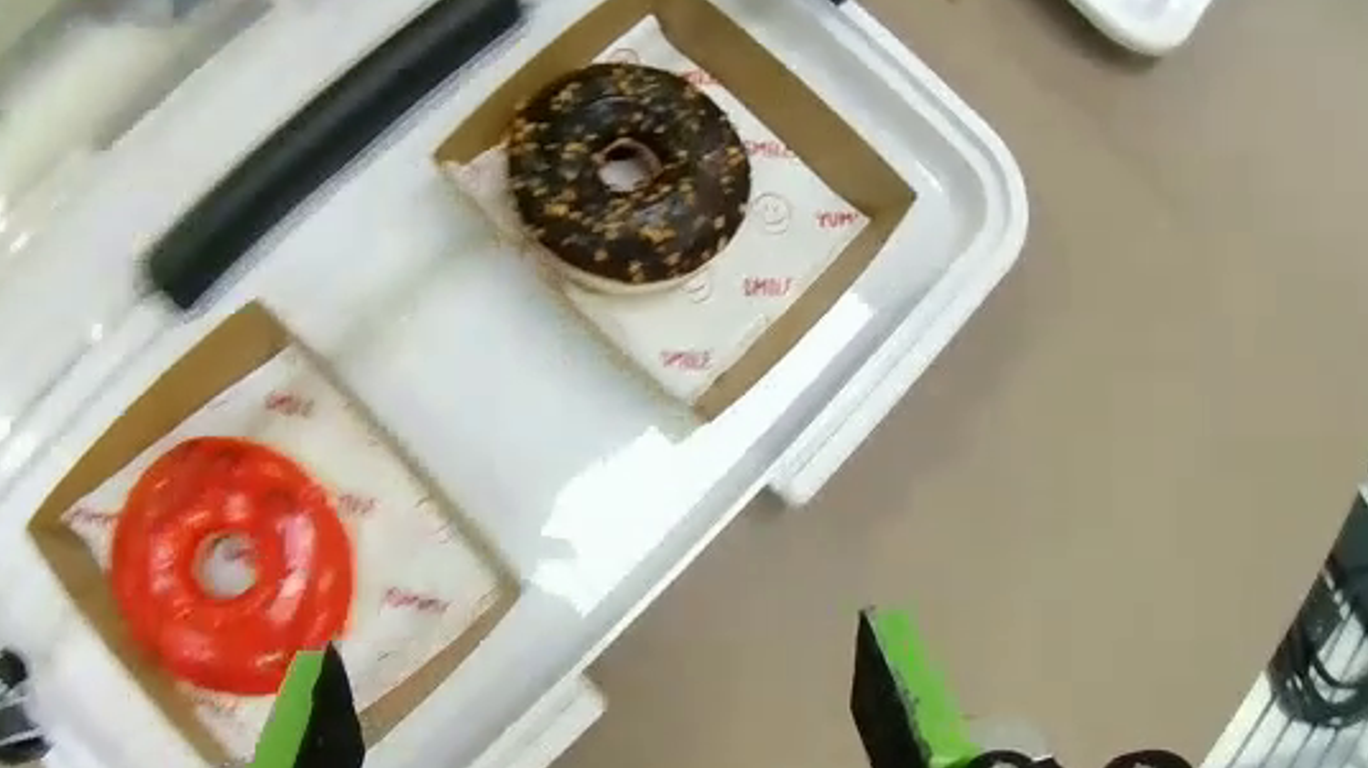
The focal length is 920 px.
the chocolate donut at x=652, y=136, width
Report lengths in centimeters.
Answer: 9.1
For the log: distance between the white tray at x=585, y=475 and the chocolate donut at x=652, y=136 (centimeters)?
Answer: 13.1
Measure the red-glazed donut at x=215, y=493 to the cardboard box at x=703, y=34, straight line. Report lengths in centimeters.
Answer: 26.2
